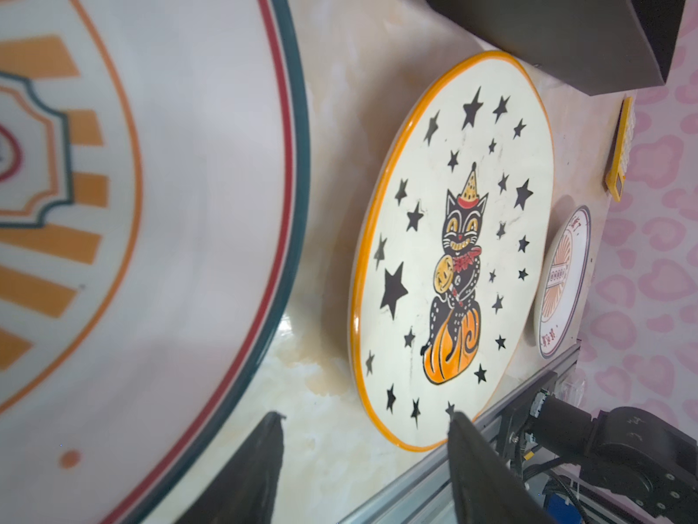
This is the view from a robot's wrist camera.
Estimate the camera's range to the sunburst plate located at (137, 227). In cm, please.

That's 8.1 cm.

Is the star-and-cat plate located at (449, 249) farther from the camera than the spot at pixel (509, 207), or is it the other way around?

The spot at pixel (509, 207), I'd say.

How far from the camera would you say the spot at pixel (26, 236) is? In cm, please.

The spot at pixel (26, 236) sits about 7.0 cm away.

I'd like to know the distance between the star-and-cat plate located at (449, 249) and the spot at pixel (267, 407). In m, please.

It's about 0.129 m.

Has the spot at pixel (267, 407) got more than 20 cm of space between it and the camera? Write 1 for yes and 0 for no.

0

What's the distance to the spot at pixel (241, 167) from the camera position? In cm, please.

Approximately 8.5 cm.

